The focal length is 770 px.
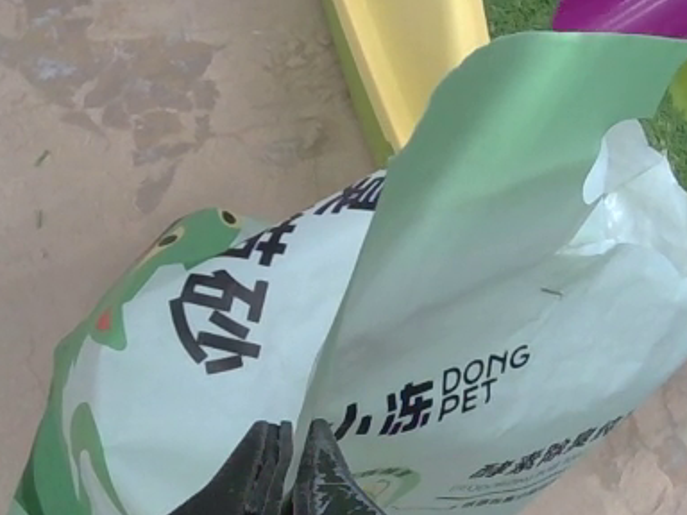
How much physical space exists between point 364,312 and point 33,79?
33.5 cm

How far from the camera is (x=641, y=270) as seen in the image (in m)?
0.205

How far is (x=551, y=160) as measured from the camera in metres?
0.153

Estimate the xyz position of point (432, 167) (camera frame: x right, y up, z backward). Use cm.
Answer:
(1.5, 1.5, -13.5)

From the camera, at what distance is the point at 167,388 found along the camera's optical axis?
19.2cm

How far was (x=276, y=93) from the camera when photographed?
0.455 metres

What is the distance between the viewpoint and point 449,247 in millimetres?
148

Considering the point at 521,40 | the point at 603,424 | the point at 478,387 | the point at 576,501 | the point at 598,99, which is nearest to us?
the point at 521,40

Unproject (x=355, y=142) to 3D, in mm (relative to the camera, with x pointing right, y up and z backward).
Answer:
(7, 67, -456)

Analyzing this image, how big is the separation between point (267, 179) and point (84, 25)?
135 millimetres

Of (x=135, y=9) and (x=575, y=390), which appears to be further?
(x=135, y=9)

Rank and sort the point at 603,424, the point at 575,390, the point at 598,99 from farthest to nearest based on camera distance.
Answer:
the point at 603,424, the point at 575,390, the point at 598,99

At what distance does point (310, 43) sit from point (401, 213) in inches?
14.23

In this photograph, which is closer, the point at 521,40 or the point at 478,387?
the point at 521,40

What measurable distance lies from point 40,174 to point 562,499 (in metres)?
0.322

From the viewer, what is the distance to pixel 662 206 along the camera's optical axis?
20.9 cm

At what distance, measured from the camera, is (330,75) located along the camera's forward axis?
470 millimetres

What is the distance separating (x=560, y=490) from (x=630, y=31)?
23.3 cm

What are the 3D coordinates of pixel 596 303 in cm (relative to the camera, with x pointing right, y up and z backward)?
(6.6, -1.2, -20.1)

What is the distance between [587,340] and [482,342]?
0.043 meters

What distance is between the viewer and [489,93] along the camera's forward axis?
0.435 ft

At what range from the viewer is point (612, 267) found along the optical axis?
0.655ft

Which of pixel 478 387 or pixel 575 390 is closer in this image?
pixel 478 387
